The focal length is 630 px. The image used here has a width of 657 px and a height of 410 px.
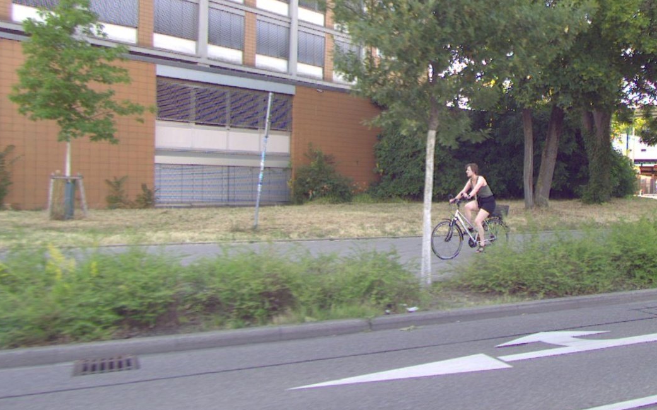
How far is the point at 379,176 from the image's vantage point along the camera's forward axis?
28982 millimetres

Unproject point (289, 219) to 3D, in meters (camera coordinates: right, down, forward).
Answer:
(-0.89, 0.33, 15.23)

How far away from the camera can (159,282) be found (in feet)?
23.2

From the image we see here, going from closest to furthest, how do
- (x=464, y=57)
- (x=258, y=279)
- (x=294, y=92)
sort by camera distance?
(x=258, y=279), (x=464, y=57), (x=294, y=92)

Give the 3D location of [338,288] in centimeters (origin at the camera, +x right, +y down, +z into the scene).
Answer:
(13, 93, 739)

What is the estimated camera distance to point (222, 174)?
23.8 metres

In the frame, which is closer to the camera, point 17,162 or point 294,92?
point 17,162

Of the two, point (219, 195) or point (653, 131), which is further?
point (653, 131)

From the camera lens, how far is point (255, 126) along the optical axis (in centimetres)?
2480

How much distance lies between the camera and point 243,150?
24448 millimetres

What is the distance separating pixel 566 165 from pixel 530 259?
74.7 feet

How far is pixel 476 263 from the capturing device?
841 centimetres

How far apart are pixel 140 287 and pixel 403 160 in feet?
71.7

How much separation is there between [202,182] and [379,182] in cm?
868

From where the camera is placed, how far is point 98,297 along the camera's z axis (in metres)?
6.42

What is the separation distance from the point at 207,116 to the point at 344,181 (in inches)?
228

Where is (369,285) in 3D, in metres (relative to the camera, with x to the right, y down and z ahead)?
(0.51, 0.93, 7.53)

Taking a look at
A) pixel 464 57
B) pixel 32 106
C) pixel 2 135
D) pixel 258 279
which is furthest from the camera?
pixel 2 135

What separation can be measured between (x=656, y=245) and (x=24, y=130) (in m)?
17.4

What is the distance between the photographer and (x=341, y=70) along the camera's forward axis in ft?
27.9

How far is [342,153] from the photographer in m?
27.5

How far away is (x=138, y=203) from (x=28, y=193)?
10.7 feet

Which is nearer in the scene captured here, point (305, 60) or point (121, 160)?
point (121, 160)
